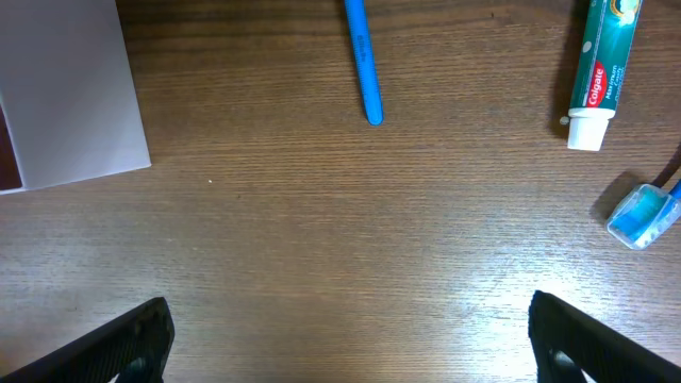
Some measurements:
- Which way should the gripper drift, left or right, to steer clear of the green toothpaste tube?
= left
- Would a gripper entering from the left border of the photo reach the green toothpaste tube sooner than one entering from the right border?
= no
